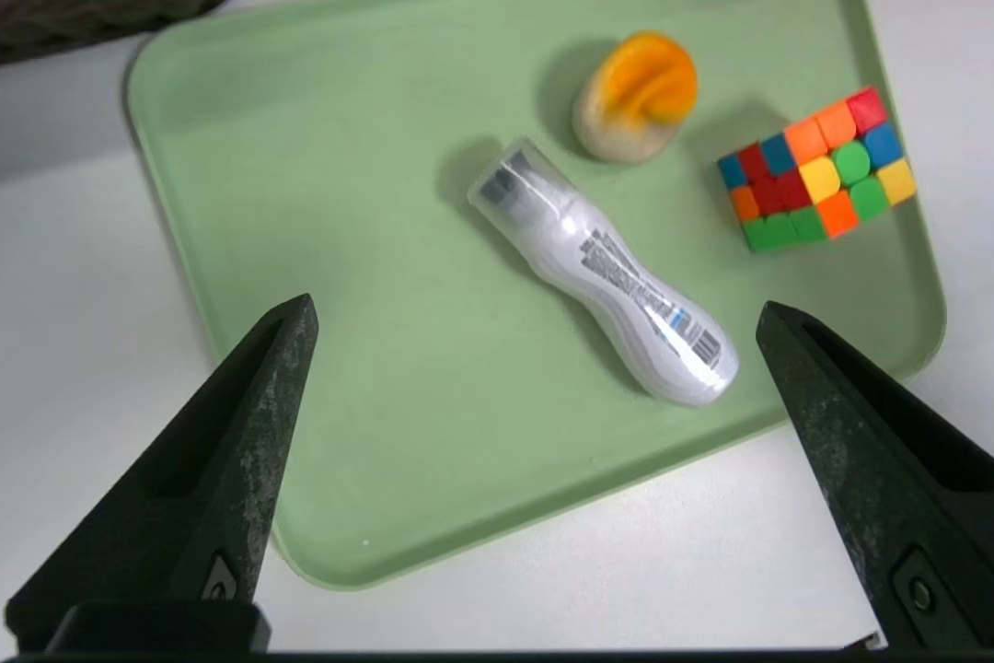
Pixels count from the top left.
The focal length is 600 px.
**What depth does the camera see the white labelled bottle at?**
10.6 inches.

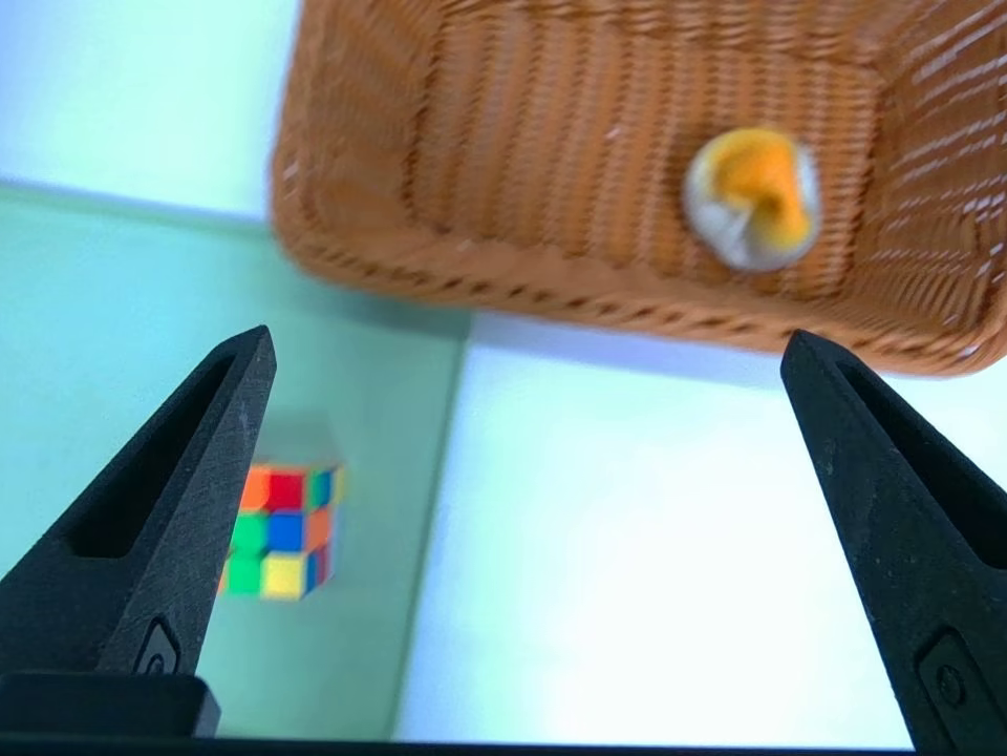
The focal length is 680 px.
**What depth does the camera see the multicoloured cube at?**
11.6 inches.

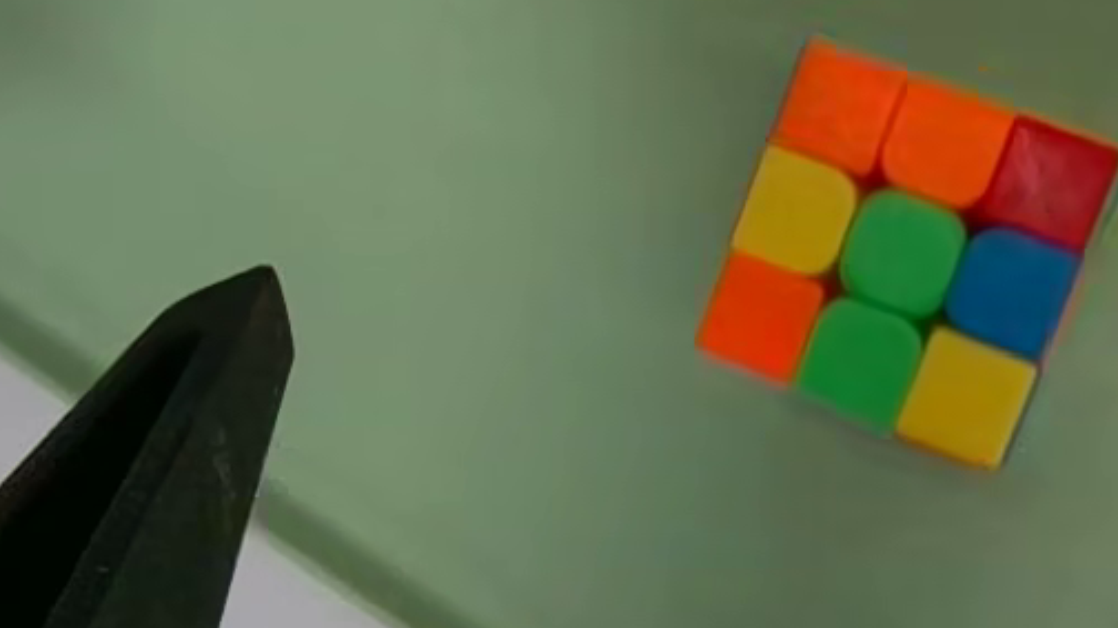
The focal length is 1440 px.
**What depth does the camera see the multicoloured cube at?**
9.2 inches.

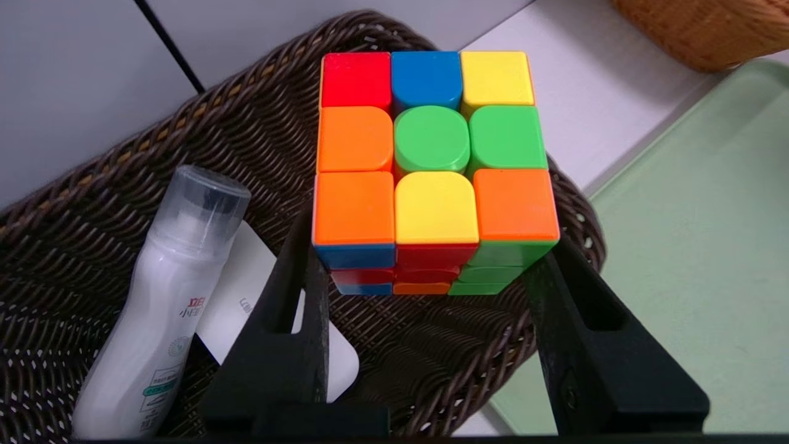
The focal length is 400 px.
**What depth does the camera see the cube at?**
3.9 inches.

